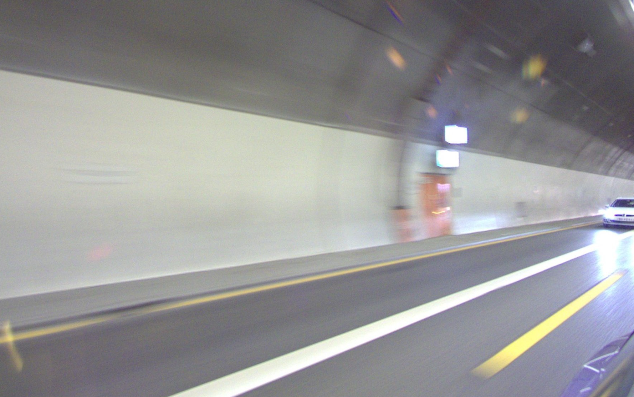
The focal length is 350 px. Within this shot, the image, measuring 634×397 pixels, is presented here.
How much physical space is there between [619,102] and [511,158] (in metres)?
8.17

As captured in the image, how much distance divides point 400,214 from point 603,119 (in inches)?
656

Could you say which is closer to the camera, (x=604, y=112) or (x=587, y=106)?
(x=587, y=106)

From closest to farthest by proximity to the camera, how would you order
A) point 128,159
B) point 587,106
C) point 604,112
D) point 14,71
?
point 14,71
point 128,159
point 587,106
point 604,112

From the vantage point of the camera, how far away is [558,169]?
20.4 metres

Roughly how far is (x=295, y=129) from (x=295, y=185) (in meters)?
1.26

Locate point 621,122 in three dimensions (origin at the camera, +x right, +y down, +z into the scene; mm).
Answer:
(18434, -4455, 21707)

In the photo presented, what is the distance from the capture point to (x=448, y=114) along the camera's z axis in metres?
11.4

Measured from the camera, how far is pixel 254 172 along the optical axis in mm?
7528

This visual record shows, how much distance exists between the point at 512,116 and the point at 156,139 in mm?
13181

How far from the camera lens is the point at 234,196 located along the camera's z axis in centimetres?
724

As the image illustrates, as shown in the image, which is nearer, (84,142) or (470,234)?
(84,142)

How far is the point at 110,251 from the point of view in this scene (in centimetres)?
565

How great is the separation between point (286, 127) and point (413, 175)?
5193mm

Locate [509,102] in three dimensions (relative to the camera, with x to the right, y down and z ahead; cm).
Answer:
(703, -339, 1302)

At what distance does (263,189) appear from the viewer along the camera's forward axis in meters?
7.71

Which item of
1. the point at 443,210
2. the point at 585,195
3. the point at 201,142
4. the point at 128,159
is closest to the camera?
the point at 128,159

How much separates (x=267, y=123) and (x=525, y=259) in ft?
21.7

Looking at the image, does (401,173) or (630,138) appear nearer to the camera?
(401,173)

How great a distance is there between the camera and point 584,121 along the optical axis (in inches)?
726

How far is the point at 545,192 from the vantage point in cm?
1963

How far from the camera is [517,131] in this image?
15.0 meters

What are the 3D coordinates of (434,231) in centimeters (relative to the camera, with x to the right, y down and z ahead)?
(402, 107, 1221)
